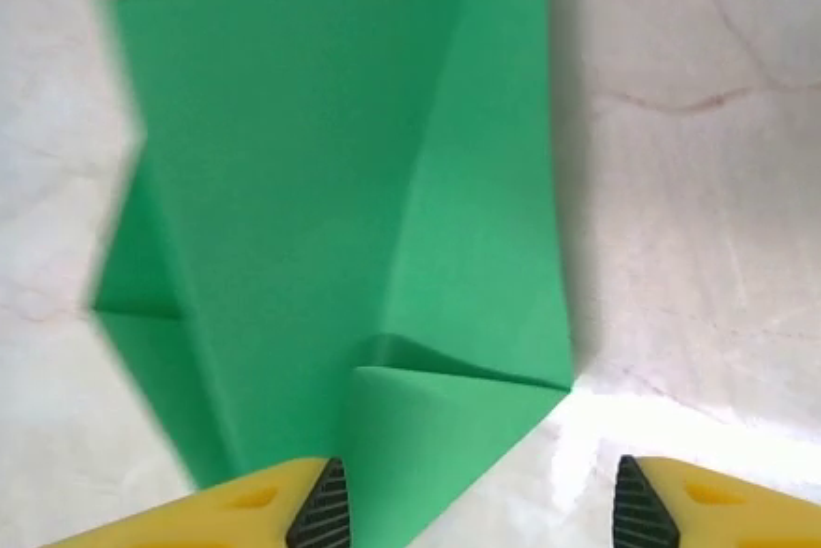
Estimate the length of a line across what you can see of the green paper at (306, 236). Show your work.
Actual size: about 9.5 cm
Endpoints: (119, 226), (558, 251)
Size in pixels = sqrt((558 - 119)^2 + (251 - 226)^2) = 440 px
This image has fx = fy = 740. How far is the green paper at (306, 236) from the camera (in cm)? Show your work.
Depth = focal length * actual size / size in pixels = 740 * 9.5 / 440 = 16.0 cm
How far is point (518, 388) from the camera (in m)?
0.158
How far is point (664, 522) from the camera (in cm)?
7.2
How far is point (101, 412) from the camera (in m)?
0.232
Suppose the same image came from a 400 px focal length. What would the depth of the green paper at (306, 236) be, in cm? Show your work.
Depth = focal length * actual size / size in pixels = 400 * 9.5 / 440 = 8.6 cm
